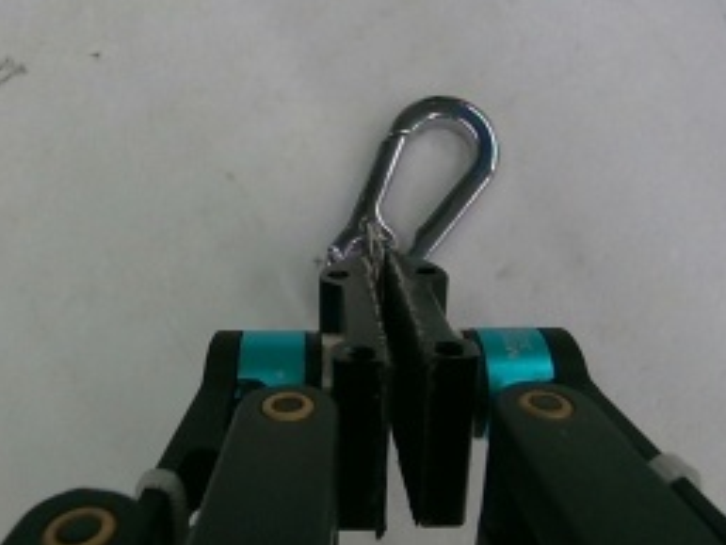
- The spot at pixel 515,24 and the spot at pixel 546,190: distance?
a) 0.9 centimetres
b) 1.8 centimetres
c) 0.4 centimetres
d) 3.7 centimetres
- d
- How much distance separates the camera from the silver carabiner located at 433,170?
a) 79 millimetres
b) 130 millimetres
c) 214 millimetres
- b
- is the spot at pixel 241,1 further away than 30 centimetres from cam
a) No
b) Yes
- a
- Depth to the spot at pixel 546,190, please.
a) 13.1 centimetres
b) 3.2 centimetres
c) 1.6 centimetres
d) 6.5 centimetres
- a
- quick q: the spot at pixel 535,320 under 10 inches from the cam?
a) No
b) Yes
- b
